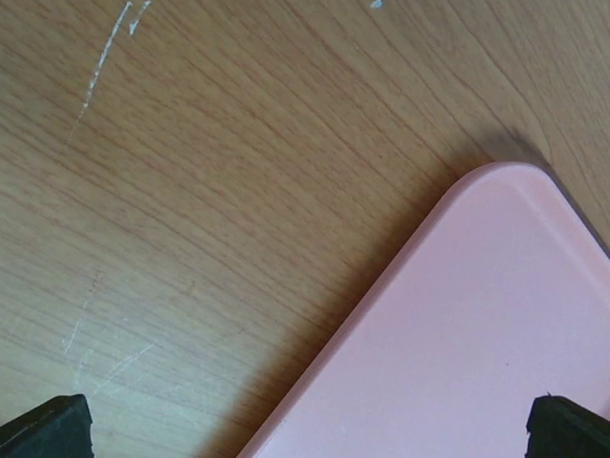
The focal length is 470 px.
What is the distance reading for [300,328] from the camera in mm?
184

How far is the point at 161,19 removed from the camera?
0.133m

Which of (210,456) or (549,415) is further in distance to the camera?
(210,456)

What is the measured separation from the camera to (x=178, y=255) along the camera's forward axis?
15.6 cm

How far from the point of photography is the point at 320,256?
0.177 m

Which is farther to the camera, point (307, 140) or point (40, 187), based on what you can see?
point (307, 140)

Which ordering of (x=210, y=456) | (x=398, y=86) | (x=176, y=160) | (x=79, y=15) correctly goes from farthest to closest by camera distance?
1. (x=210, y=456)
2. (x=398, y=86)
3. (x=176, y=160)
4. (x=79, y=15)

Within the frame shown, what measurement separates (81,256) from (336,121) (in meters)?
0.093

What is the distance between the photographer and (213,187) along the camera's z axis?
15.4 centimetres

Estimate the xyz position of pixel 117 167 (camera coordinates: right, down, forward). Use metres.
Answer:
(-0.055, -0.018, 0.141)

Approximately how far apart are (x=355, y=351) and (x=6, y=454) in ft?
0.472

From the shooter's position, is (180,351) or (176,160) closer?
(176,160)

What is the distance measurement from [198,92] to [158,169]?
0.086 feet

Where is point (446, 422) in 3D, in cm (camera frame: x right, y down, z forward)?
(7.2, 9.8, 23.3)

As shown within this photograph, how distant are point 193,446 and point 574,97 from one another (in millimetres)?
212

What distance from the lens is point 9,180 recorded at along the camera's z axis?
0.131m

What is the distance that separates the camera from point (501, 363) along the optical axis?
0.770 feet

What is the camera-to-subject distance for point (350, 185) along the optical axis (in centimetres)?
17.2

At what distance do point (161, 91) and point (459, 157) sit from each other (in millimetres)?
114

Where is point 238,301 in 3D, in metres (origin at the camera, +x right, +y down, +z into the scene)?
(-0.024, 0.026, 0.170)

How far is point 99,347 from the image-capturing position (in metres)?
0.156

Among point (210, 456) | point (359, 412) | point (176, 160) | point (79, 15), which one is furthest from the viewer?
point (359, 412)

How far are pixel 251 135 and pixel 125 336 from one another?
0.079 meters
